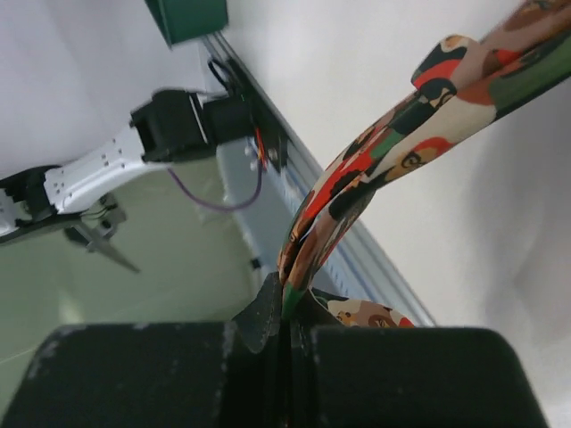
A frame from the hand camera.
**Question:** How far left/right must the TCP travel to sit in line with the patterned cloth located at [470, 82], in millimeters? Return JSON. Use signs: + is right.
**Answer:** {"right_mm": 40}

